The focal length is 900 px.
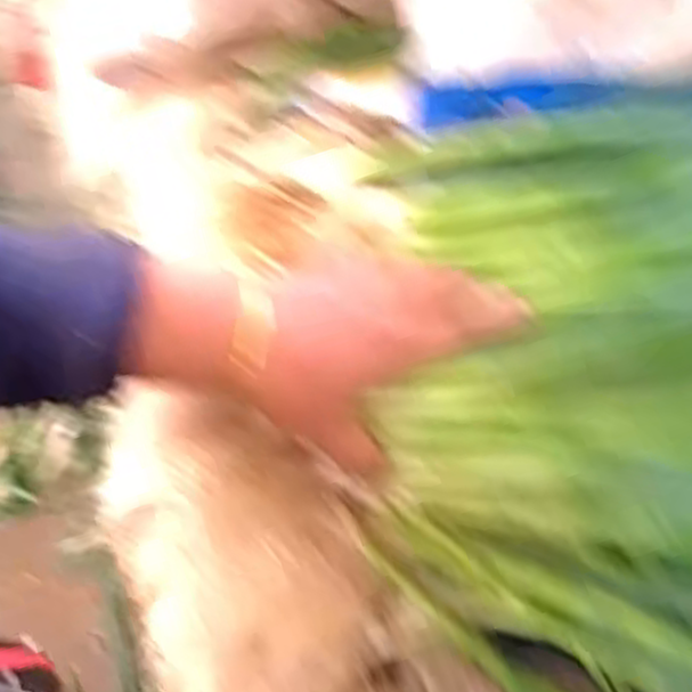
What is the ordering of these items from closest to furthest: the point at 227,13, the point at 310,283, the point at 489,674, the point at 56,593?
1. the point at 310,283
2. the point at 489,674
3. the point at 227,13
4. the point at 56,593

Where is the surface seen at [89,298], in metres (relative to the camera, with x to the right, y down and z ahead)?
(-0.111, -0.020, 0.387)

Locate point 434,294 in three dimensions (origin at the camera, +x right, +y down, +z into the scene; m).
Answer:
(0.047, -0.026, 0.484)

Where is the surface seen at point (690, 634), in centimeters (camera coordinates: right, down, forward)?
(18.1, 15.2, 47.3)

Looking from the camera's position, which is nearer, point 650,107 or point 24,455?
point 650,107

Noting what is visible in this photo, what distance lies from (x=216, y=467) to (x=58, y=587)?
1.010 meters

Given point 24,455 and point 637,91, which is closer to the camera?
point 637,91

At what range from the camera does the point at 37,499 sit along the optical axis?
4.768 ft

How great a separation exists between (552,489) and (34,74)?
173.0 cm

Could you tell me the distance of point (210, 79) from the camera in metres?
0.688

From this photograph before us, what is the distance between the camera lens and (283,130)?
0.694 metres

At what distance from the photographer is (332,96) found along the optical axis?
66.5 cm

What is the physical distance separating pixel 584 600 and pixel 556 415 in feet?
0.343

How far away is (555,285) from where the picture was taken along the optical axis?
0.520m

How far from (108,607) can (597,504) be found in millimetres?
1096

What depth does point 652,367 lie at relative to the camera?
1.558ft

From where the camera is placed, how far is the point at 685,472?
0.462 metres

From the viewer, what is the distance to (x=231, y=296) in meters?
0.433

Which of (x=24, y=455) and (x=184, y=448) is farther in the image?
(x=24, y=455)

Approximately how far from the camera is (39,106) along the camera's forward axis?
1.921 meters

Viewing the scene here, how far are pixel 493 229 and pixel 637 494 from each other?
0.174 meters

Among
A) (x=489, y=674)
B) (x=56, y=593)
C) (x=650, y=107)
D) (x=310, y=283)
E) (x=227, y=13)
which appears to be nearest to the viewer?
(x=310, y=283)

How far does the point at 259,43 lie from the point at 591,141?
263mm
